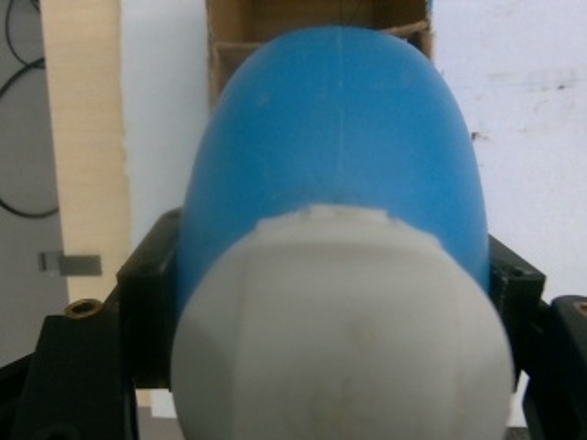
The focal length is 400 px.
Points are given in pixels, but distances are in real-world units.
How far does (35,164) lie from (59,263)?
0.871m

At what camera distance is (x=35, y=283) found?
1.127m

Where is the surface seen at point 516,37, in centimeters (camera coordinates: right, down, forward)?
(17.8, -14.6, 32.7)

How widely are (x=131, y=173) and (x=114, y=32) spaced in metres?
0.131

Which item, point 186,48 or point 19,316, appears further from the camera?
point 19,316

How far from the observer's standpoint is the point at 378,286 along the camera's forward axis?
56mm

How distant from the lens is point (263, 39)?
0.342m

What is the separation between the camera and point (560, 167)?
33.6 cm

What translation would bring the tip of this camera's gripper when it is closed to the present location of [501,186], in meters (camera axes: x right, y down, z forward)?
(0.170, -0.036, 0.227)

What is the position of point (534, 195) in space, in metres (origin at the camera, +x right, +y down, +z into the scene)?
(0.200, -0.021, 0.340)

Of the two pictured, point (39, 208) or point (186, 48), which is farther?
point (39, 208)

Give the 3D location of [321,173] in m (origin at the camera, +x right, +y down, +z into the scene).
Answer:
(0.005, -0.008, 0.068)

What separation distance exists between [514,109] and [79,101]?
388 mm

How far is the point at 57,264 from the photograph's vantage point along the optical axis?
40.6 centimetres

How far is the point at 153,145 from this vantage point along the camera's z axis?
36.3 centimetres

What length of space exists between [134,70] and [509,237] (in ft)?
1.184

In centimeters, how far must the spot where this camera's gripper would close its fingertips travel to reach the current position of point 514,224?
29.3

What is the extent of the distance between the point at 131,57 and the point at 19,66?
97.3cm

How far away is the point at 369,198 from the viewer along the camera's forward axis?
67mm

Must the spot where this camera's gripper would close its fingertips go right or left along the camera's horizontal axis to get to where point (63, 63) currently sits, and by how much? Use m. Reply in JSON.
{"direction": "left", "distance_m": 0.224}

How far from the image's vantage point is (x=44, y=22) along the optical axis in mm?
361

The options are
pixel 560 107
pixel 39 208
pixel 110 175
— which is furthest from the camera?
pixel 39 208

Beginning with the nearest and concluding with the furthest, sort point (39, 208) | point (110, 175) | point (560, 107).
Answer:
point (560, 107) < point (110, 175) < point (39, 208)

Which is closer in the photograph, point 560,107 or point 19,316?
point 560,107

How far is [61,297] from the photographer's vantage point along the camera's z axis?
1.130 meters

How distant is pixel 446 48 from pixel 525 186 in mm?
131

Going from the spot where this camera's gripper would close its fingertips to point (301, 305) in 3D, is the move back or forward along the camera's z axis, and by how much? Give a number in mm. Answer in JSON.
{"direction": "back", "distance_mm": 59}
